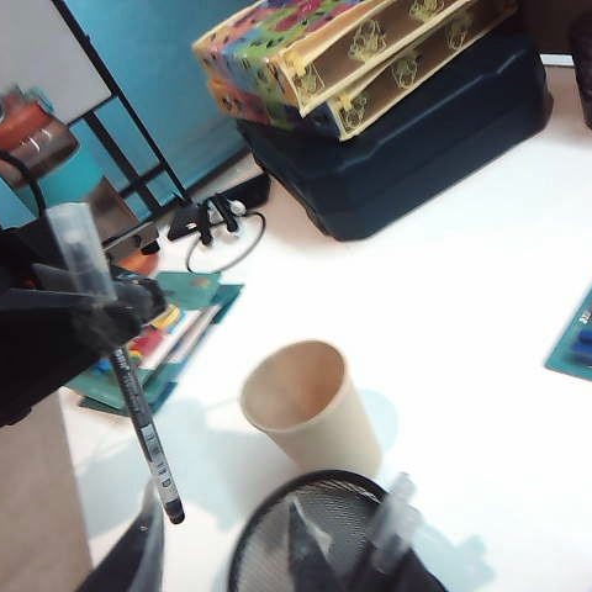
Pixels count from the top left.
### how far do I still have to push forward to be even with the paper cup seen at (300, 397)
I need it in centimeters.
Looks like 23.8 cm.

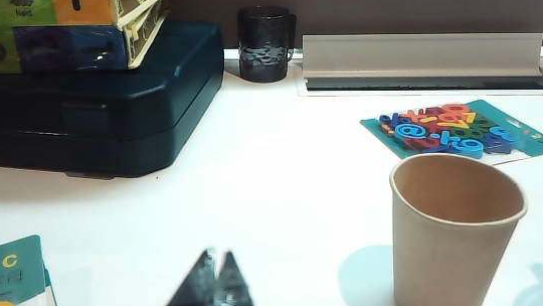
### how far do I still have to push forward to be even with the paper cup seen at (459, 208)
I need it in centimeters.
Looks like 16.6 cm.

